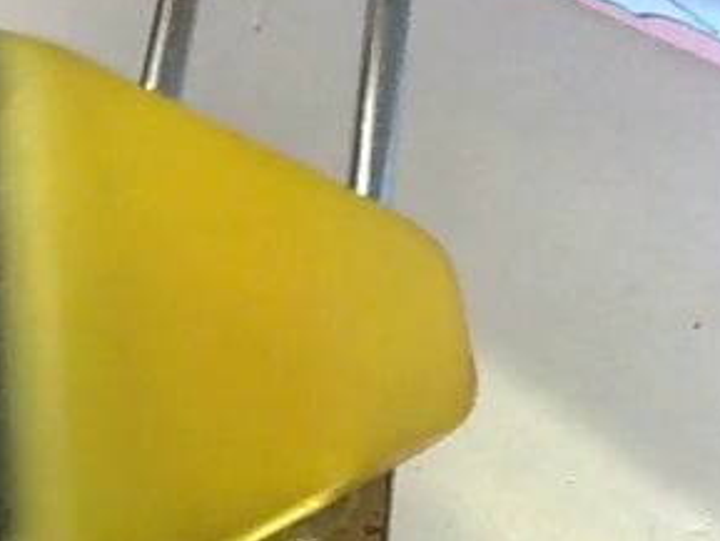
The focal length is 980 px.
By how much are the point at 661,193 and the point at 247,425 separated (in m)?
0.086

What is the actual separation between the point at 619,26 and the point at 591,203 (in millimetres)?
23

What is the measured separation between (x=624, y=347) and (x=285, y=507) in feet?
0.261

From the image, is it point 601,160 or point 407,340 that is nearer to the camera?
point 407,340

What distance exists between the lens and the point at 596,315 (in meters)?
0.132

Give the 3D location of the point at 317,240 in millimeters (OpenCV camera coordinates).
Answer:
(-3, -2, 67)

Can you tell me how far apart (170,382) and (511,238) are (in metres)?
0.090

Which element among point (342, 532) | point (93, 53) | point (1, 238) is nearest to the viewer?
point (1, 238)

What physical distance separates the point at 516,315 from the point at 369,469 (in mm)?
73

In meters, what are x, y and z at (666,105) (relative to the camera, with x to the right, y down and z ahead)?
(0.038, -0.020, 0.131)

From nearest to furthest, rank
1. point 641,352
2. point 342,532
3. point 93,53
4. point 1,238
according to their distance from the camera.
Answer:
1. point 1,238
2. point 342,532
3. point 641,352
4. point 93,53

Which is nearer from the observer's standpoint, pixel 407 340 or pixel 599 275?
pixel 407 340

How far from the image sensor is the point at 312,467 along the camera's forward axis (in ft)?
0.201

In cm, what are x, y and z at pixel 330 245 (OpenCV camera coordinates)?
(-0.2, -0.2, 6.8)

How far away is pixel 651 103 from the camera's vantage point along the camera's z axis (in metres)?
0.132

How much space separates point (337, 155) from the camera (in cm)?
15.2

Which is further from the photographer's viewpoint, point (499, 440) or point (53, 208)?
point (499, 440)

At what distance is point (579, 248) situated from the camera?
13.4 centimetres

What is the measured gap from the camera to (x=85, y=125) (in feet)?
0.182

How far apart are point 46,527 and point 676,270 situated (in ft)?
0.320

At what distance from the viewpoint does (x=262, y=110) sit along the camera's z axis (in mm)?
160

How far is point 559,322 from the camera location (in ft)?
0.438

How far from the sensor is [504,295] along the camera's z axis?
13.7 centimetres
